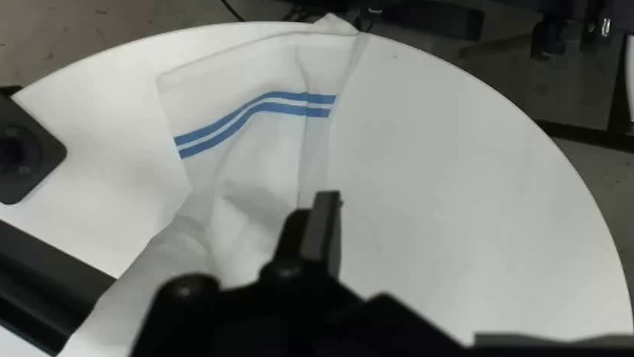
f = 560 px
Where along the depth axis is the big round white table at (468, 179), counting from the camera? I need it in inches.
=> 24.4 inches
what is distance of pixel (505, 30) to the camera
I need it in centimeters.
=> 131.9 centimeters
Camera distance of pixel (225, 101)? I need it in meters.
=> 0.580 meters
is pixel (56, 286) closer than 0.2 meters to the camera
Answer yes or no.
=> no
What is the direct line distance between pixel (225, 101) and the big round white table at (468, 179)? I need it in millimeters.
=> 278 millimeters
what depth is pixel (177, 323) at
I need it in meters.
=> 0.104 meters
